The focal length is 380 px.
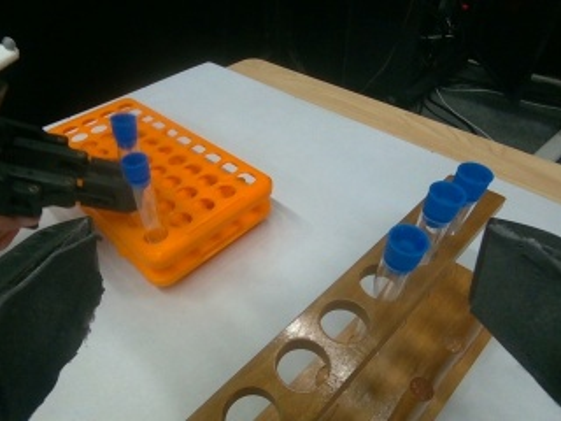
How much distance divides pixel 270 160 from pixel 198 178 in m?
0.118

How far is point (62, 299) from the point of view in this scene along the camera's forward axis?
0.231 ft

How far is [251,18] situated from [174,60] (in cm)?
43.3

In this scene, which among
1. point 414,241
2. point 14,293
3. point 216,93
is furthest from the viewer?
point 216,93

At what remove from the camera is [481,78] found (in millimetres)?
1962

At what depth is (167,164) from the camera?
0.337m

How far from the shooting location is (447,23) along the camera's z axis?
1.725 m

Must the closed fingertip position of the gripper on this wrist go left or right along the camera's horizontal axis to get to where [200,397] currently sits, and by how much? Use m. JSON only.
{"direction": "left", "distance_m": 0.048}

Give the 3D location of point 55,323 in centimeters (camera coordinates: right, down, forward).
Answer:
(-4.3, 2.2, 6.9)

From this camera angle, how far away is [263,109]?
0.507 meters

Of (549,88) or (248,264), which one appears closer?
(248,264)

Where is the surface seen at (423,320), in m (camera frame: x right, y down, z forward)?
(0.093, 0.072, 0.258)

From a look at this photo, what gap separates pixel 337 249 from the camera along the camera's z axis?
32.4 centimetres

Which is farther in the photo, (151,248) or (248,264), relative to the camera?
(248,264)

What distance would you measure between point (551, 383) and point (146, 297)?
0.266 m

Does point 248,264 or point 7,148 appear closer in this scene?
point 7,148

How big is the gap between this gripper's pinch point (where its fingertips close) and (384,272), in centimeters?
8.0

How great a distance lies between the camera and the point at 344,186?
1.264 feet

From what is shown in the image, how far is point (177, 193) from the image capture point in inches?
12.19

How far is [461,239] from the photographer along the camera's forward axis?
21.6 cm

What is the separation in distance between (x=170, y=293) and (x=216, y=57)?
1388 millimetres

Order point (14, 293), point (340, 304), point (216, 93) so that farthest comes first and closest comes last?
point (216, 93) > point (340, 304) > point (14, 293)

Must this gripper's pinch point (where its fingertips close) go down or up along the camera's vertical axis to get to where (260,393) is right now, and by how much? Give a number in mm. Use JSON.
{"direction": "down", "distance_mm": 69}

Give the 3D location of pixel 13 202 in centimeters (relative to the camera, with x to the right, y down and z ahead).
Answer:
(-16.4, -0.5, 21.8)

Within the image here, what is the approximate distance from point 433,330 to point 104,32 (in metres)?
1.120

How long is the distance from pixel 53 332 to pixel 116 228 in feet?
0.737

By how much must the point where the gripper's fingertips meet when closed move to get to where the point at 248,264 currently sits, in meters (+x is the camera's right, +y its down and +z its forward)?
(-0.025, 0.038, 0.200)
